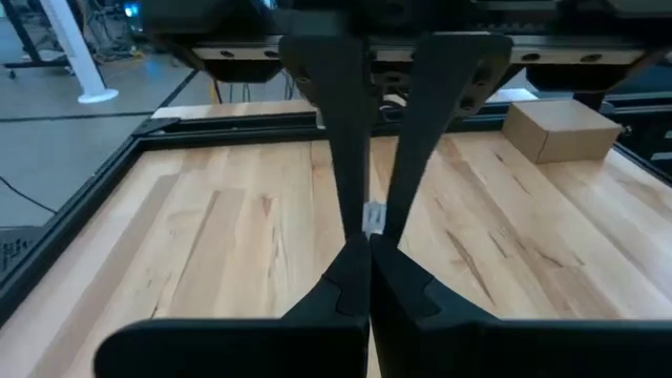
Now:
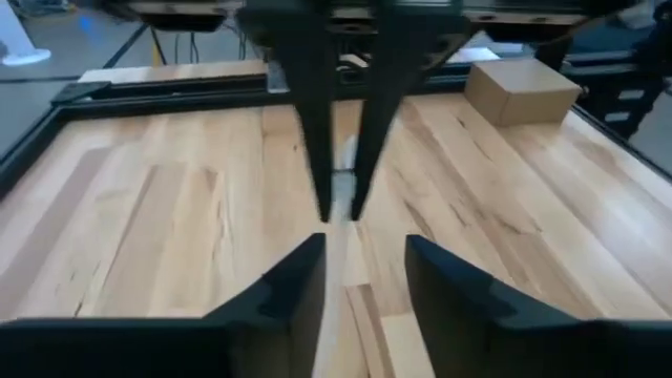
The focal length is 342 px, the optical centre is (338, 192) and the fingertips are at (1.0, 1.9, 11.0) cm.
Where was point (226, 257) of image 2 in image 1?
[280, 274]
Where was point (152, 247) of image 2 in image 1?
[216, 261]
